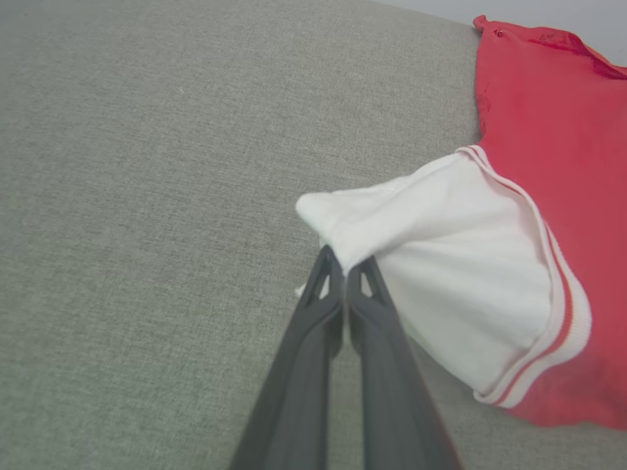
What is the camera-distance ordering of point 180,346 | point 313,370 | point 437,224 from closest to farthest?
point 313,370, point 437,224, point 180,346

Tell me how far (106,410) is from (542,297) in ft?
0.578

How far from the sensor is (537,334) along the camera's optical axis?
0.111 metres

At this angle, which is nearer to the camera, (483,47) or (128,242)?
(128,242)

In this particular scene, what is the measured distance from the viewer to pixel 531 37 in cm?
35.0

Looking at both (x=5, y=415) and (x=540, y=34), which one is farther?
(x=540, y=34)

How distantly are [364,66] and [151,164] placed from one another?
0.580 ft

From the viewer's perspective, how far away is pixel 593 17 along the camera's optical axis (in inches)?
17.85

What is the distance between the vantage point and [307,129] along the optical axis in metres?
0.227

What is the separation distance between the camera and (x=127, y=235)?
7.31 inches

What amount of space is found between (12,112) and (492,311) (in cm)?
29.6

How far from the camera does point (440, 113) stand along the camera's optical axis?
244 mm

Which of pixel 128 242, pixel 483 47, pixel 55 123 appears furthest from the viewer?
pixel 483 47

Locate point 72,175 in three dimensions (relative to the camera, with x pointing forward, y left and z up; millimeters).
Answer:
(203, 132, 33)

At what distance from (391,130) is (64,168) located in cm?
19.6

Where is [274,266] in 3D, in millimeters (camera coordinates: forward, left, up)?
(178, 19, -16)

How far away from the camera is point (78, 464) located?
5.51 inches

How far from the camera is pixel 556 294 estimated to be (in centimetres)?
11.2

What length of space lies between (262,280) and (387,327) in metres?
0.110

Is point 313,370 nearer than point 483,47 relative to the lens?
Yes

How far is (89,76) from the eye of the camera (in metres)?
0.251

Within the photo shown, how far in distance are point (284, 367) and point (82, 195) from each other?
182mm

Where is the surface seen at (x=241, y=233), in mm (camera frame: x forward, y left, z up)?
(186, 37, 1)
